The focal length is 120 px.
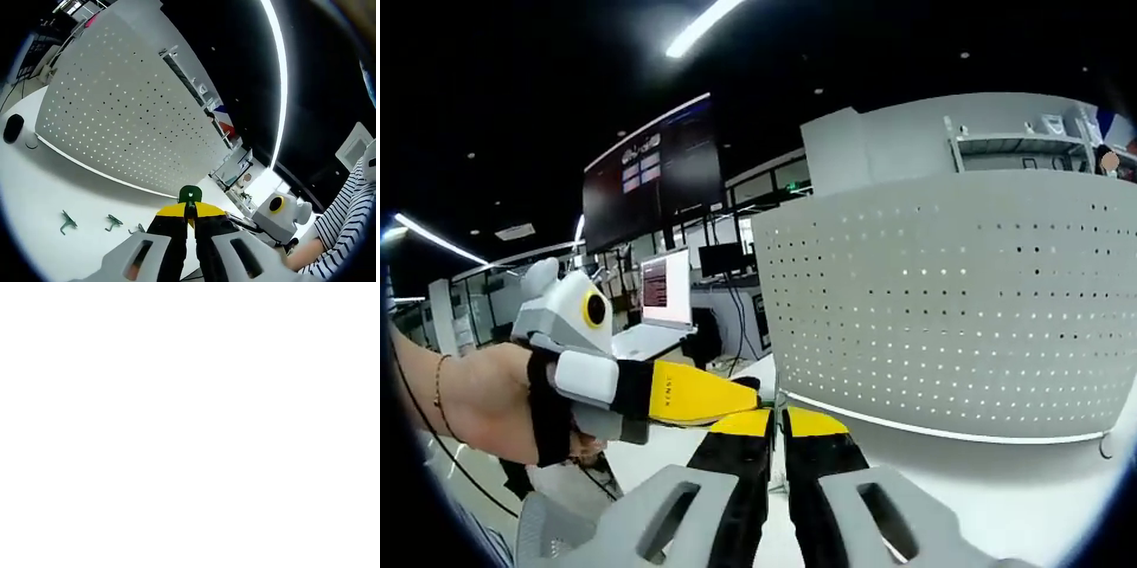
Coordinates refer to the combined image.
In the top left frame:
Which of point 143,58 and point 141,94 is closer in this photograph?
point 143,58

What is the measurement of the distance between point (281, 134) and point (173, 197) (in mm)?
2769

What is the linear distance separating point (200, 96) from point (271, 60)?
1735 mm

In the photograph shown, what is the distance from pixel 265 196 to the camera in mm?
4103

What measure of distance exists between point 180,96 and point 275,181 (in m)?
5.644

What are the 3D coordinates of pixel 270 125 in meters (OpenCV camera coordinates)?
(2.308, -0.548, 2.947)

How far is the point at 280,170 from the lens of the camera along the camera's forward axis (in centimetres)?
417.6

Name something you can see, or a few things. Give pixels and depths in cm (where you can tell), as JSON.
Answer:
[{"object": "white pegboard", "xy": [117, 111], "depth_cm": 25.8}, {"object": "white table", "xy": [35, 193]}, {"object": "striped sleeve", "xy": [333, 223]}, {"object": "green hook", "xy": [189, 195], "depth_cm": 12.6}]

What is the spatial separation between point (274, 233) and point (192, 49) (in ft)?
10.928

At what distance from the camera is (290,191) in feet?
11.986

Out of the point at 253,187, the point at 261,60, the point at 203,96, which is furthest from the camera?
the point at 253,187

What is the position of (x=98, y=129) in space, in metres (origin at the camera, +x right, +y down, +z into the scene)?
(-0.229, -0.037, 0.253)

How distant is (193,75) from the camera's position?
9.168 ft

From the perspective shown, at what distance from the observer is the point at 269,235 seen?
0.107m

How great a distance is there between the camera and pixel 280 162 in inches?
149.13

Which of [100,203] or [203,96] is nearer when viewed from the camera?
[100,203]

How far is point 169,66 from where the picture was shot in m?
2.311

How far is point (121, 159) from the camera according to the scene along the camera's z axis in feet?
1.095
